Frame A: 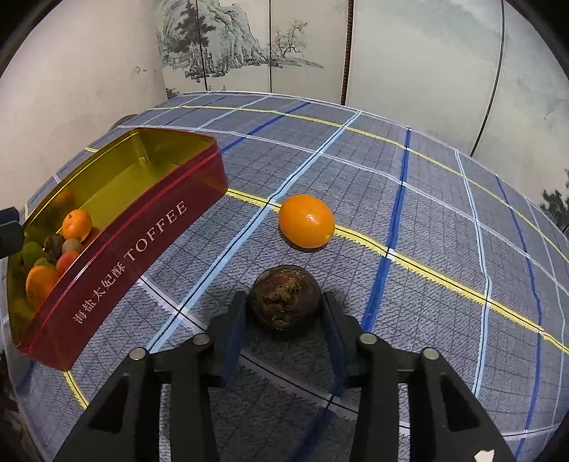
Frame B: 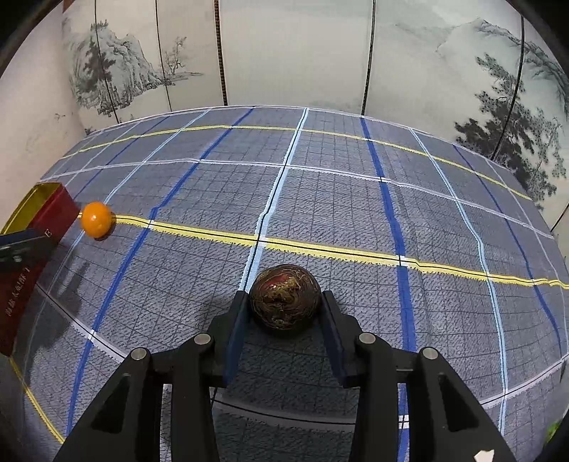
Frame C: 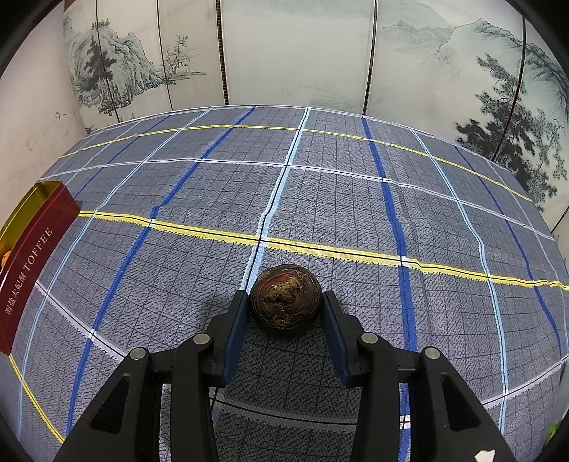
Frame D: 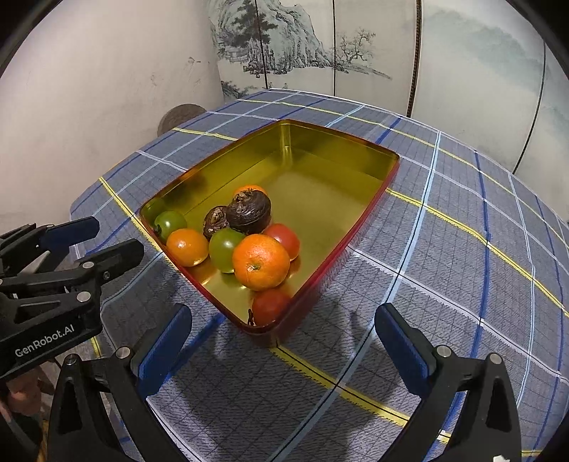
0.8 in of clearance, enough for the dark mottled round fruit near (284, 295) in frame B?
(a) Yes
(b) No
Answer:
(b)
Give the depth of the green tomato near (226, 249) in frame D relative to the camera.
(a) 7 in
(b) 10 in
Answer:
(a)
